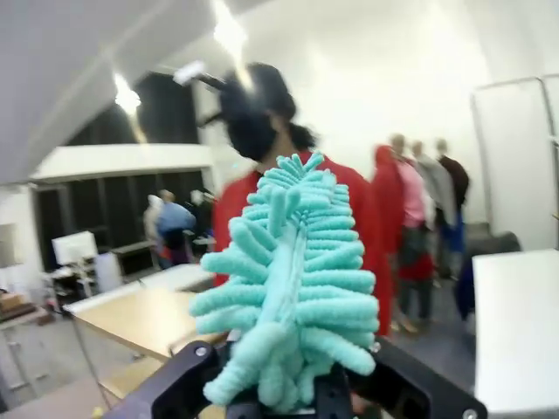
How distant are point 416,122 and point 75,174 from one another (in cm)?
661.7

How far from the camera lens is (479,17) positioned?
4156 millimetres

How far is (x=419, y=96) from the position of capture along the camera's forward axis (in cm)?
506.2

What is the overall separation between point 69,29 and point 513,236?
3294 mm

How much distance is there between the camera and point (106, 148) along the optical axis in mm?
5731

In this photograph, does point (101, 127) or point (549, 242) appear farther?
point (101, 127)

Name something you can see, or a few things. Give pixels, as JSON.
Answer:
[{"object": "teal duster", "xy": [293, 287]}]

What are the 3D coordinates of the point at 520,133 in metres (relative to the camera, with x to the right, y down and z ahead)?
(2.657, -0.939, 2.663)

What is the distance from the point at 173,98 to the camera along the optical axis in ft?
22.471

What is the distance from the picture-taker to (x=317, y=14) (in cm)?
554.2

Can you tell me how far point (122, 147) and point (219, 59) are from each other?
3.087 m

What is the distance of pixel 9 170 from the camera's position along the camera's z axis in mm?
3217

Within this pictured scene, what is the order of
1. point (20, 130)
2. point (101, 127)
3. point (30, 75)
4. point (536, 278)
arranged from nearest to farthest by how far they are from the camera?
1. point (536, 278)
2. point (30, 75)
3. point (20, 130)
4. point (101, 127)

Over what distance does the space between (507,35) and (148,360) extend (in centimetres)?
673.6

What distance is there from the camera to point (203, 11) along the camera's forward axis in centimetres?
154.3

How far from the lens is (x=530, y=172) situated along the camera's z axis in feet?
8.781

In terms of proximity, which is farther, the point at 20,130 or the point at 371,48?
the point at 371,48

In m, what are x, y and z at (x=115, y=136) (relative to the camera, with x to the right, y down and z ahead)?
(-3.459, -1.718, 5.865)
